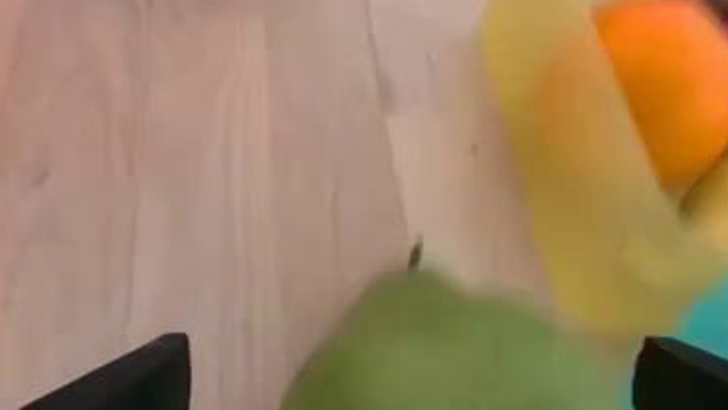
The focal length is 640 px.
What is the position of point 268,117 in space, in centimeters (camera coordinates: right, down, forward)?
(-3.7, -3.3, 24.6)

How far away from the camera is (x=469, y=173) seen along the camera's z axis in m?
0.258

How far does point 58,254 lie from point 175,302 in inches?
1.49

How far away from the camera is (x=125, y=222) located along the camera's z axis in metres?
0.203

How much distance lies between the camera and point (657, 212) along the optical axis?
0.600ft

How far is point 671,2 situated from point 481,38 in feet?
0.298

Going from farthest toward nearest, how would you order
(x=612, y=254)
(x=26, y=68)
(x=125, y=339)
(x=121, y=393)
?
(x=26, y=68) → (x=612, y=254) → (x=125, y=339) → (x=121, y=393)

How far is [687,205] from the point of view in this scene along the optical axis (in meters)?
0.240

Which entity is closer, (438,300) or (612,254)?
(438,300)

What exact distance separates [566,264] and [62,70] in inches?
7.67

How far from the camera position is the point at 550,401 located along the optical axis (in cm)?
12.8

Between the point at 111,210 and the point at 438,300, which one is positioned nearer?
the point at 438,300

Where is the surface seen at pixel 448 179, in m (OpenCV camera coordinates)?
(0.032, -0.010, 0.252)

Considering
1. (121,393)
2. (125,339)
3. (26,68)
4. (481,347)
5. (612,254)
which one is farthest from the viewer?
(26,68)

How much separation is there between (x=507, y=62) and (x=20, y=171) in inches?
7.69

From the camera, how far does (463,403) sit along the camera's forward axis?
125mm

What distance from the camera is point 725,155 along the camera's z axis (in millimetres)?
246

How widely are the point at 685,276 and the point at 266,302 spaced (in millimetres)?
122

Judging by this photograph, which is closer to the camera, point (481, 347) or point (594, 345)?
point (481, 347)

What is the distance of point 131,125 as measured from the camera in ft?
0.744

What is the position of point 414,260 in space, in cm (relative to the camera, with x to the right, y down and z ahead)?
(1.7, 2.0, 22.5)

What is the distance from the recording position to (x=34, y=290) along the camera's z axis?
18.2cm

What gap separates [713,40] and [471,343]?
16.7 cm
